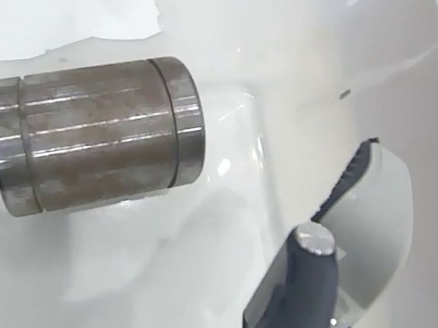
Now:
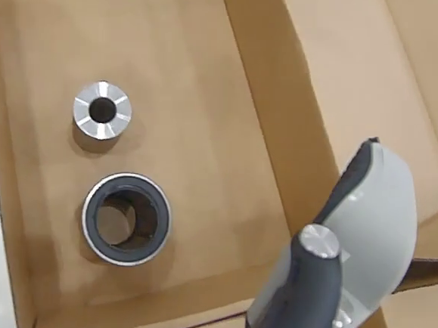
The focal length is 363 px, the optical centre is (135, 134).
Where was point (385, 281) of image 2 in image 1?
on the gripper
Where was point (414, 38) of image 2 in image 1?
out of view
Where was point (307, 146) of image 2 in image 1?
out of view
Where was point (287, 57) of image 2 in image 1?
out of view
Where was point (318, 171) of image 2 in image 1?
out of view
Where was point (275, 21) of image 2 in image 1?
out of view
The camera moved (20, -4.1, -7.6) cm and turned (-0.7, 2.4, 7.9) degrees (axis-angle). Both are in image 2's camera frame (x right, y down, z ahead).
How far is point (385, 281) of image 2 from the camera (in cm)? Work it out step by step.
Same point in image 1: it moves with the camera, so can't triangulate
Estimated depth ≈ 8.0 cm
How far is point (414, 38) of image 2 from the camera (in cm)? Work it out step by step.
Same point in image 1: out of view, so can't triangulate
Estimated depth ≈ 35.4 cm
